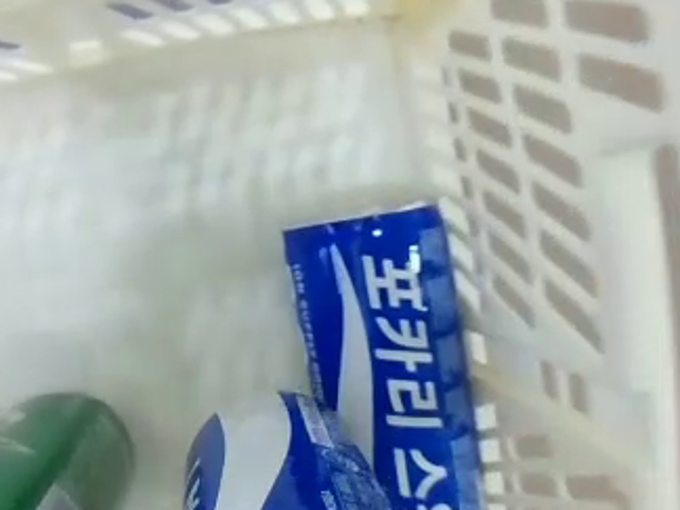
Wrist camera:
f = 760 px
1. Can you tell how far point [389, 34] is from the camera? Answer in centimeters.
26.2 centimeters
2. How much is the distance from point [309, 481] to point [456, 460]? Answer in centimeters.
8.6 centimeters
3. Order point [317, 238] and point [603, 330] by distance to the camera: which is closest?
point [603, 330]
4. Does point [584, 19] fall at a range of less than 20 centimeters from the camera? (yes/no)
yes
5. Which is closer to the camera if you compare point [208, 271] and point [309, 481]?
point [309, 481]
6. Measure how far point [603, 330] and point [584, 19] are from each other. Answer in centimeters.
6.3 centimeters
